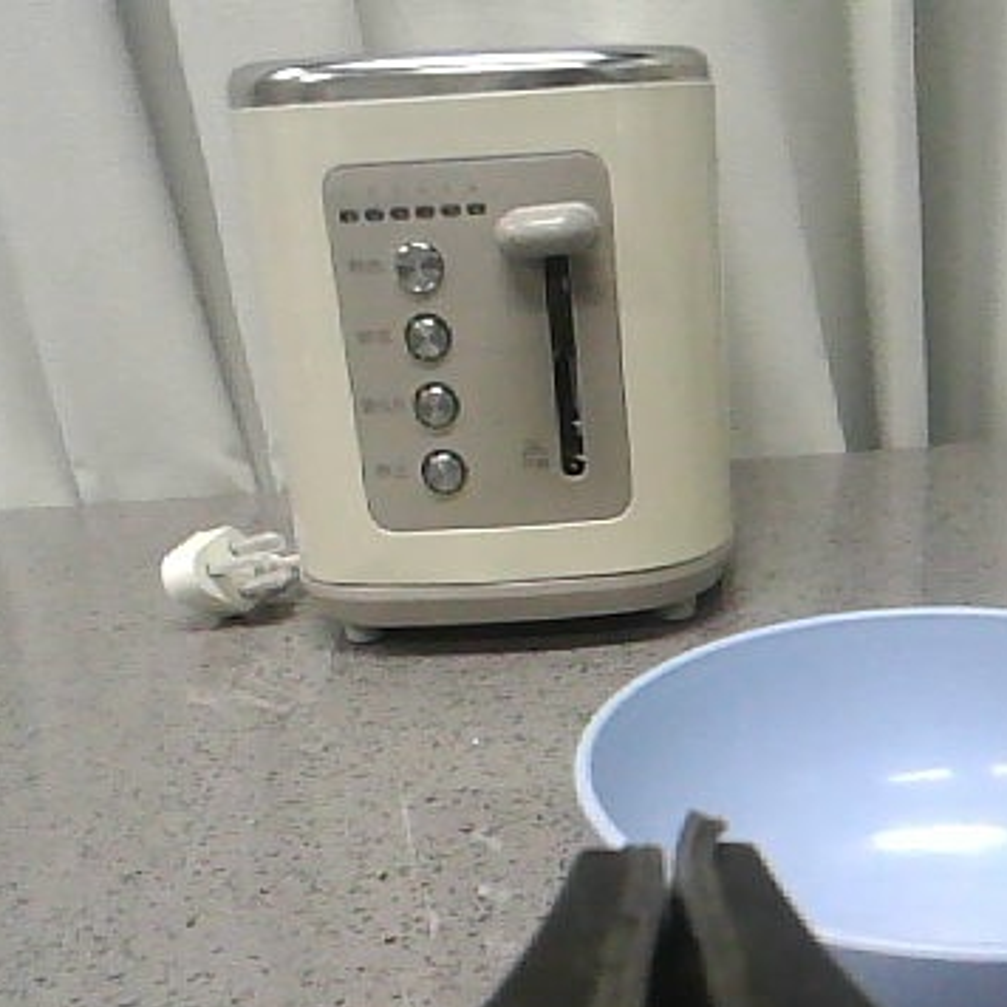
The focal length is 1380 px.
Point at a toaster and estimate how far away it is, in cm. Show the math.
Pixel: (482, 224)
Edges: (268, 351), (720, 324)
Span in the image = √((720 - 268)² + (351 - 324)²) = 453 px
True span ≈ 14.1 cm
Distance = focal length × true span / span in the image = 1380 × 14.1 / 453 = 43.0 cm
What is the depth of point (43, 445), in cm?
68.7
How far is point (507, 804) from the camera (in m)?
0.36
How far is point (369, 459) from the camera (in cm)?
43.3
